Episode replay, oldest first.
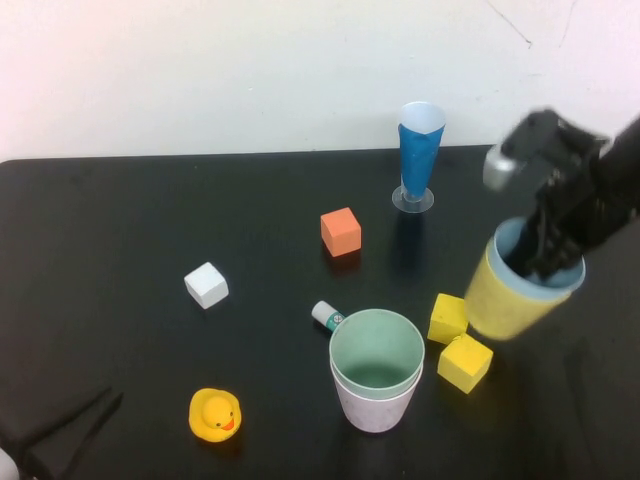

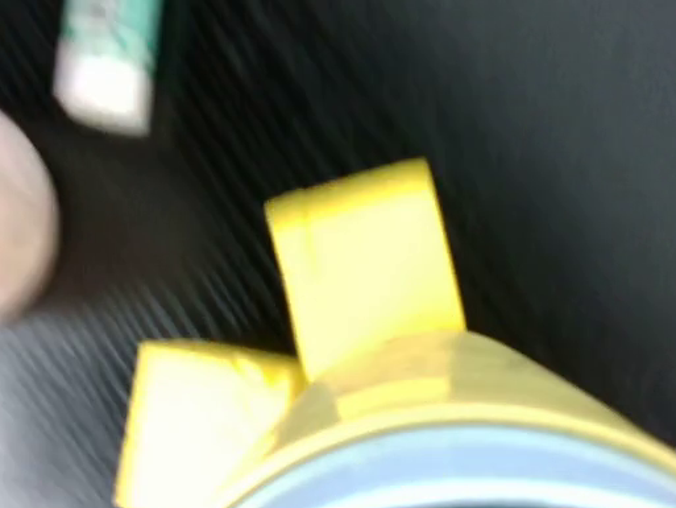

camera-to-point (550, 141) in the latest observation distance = 23 cm.
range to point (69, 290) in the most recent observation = 24 cm.
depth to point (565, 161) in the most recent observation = 23 cm.
